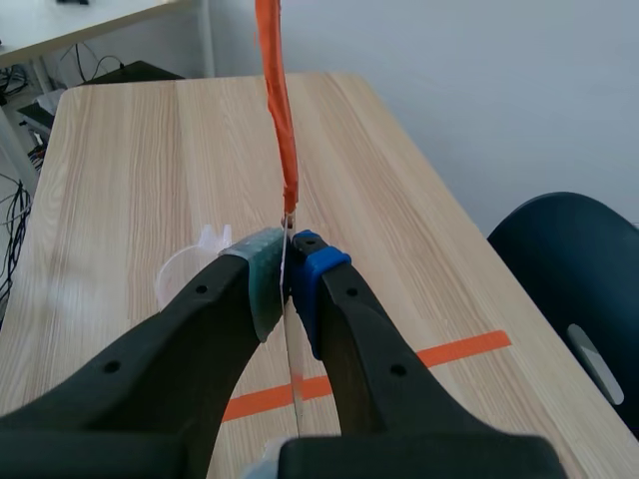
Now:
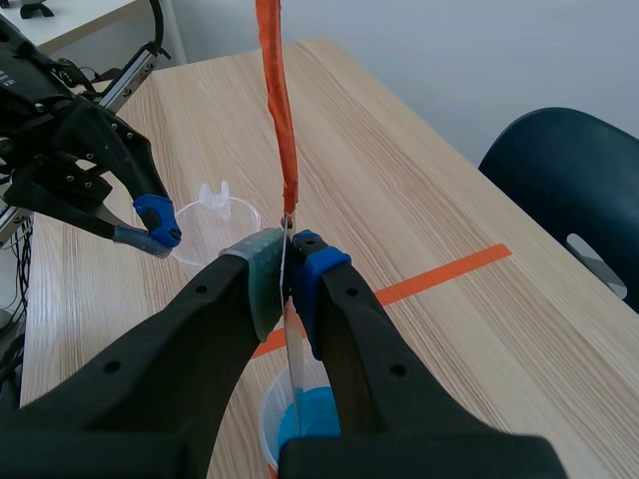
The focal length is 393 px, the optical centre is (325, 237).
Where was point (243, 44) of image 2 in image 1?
hidden
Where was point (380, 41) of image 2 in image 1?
[409, 81]
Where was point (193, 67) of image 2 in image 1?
[217, 82]
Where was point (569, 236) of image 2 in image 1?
[570, 326]
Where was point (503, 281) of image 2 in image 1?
[498, 374]
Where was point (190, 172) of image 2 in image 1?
[196, 197]
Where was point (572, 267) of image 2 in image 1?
[571, 370]
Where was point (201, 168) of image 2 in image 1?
[208, 195]
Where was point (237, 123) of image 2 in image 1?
[252, 151]
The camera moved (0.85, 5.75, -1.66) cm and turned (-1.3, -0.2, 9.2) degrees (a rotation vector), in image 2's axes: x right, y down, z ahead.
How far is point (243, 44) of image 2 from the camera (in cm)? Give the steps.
In image 1: hidden, so can't triangulate
Estimated depth ≈ 128.9 cm
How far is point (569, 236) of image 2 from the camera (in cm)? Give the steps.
In image 1: (570, 326)
Lens distortion: small
With the camera's turn undone = (570, 326) rotated by (1.3, 0.2, -9.2) degrees = (581, 277)
Parallax in y = 277 − 236 = 41 px
Pixels from centre = 277 − 237 = 40 px
Depth = (focal length × move down − pixels from centre × move ahead) ÷ parallax = (393 × 5.75 − 40 × (-1.66)) ÷ 41 = (2259.75 − (-66.4)) ÷ 41 = 2326.15 ÷ 41 = 56.7 cm
